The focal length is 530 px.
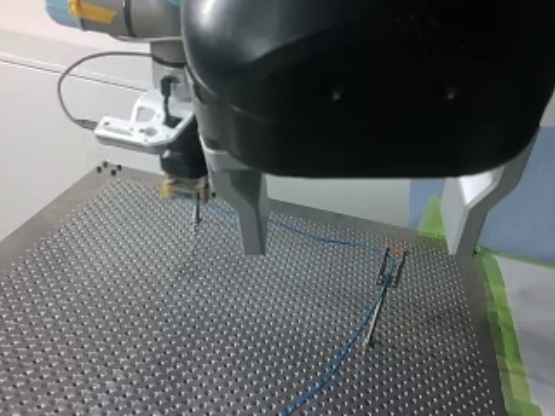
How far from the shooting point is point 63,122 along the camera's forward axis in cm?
165.0

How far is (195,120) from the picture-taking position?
26.29 inches

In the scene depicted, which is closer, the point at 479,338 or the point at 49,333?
the point at 49,333

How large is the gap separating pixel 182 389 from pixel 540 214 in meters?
0.998

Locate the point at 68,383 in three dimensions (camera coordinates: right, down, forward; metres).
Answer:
(-0.244, 0.206, 0.633)

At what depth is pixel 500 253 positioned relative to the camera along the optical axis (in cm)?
108.8

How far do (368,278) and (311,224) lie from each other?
0.630ft

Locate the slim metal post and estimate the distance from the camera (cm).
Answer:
(377, 314), 75.0 cm

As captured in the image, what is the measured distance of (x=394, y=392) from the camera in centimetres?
68.9

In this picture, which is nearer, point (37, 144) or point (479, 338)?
point (479, 338)

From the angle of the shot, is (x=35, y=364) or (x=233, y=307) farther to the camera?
(x=233, y=307)

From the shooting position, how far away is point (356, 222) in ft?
3.631

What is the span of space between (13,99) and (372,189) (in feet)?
3.612

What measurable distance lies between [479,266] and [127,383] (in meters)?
0.700

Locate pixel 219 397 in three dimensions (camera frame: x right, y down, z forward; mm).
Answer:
(-70, 231, 643)

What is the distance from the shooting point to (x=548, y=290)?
3.250 ft

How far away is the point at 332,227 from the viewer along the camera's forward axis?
1068 millimetres

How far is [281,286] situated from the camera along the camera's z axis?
33.93 inches
